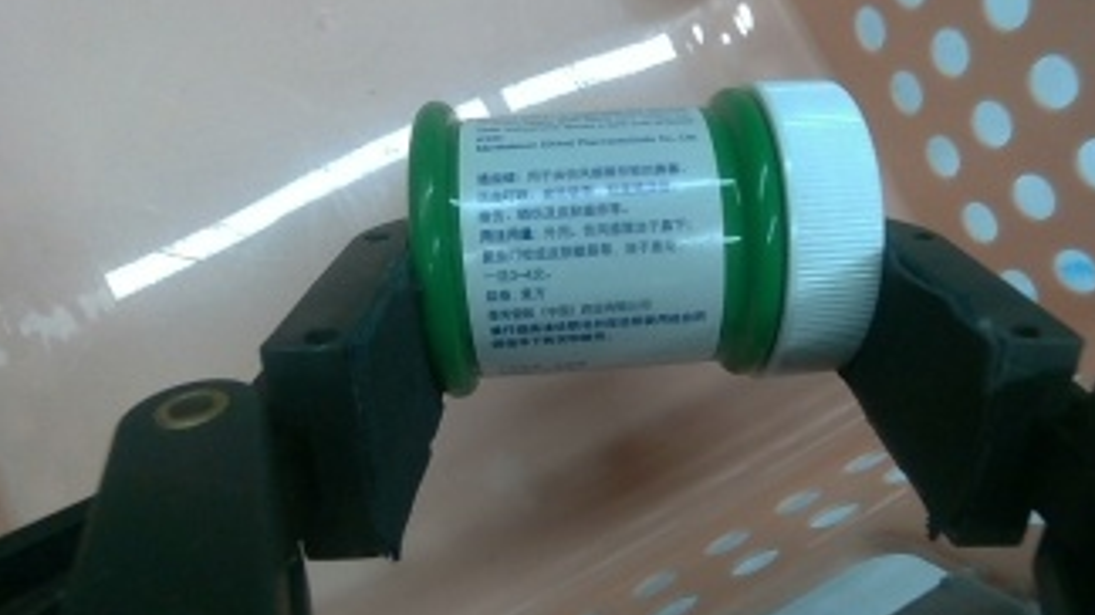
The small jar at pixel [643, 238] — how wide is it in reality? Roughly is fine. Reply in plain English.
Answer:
The true width of the small jar at pixel [643, 238] is 3 centimetres.
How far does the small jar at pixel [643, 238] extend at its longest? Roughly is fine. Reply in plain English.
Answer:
Lengthwise, the small jar at pixel [643, 238] comes in at around 5 centimetres.
